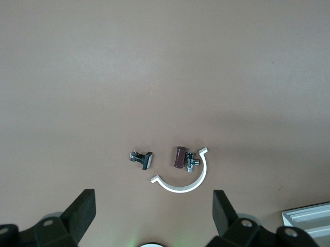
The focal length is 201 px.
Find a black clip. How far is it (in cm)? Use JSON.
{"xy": [142, 158], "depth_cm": 60.7}
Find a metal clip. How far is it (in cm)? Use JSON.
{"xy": [190, 162], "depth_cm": 60.1}
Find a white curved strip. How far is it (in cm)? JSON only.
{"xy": [194, 185], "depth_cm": 61.4}
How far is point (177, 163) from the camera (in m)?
0.60
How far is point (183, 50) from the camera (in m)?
0.56
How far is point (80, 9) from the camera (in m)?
0.55
